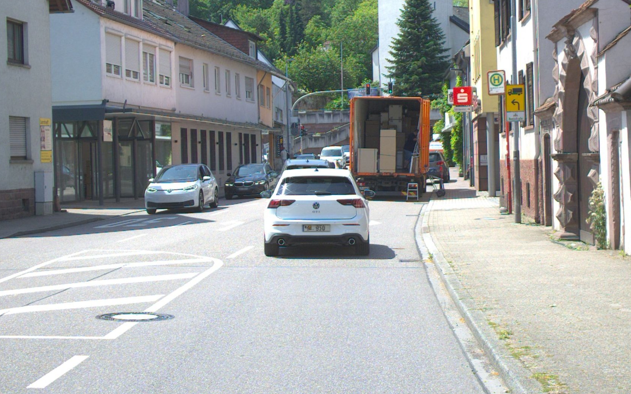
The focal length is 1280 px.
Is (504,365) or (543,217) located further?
(543,217)

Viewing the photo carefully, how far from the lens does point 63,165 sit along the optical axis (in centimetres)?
4154

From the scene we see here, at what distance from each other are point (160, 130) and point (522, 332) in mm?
46701

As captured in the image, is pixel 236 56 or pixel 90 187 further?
pixel 236 56

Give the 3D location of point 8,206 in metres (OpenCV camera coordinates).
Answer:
(-8.85, 0.27, 36.97)

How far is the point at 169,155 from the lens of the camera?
177ft

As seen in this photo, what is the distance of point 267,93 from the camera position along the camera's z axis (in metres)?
75.7

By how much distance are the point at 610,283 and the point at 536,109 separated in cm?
1418

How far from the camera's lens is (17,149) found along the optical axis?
3775 centimetres

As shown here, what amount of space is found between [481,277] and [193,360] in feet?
21.8

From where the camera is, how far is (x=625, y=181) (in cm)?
1950

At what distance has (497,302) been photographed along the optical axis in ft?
43.2

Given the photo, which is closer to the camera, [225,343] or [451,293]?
[225,343]

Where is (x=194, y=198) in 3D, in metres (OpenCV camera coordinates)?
(-3.88, 0.05, 40.96)

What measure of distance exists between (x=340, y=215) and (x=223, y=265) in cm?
228

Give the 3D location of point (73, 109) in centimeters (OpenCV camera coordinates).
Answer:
(-878, -318, 4662)

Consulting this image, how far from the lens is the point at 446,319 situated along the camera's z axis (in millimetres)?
12720

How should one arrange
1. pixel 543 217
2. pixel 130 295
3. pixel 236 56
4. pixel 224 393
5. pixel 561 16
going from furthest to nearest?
pixel 236 56, pixel 543 217, pixel 561 16, pixel 130 295, pixel 224 393

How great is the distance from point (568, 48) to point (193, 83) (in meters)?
34.8

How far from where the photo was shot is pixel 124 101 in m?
47.8

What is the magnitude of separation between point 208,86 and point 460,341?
50587 mm

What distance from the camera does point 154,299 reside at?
14.5 m

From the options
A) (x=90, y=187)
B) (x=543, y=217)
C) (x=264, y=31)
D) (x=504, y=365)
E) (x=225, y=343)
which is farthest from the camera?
(x=264, y=31)
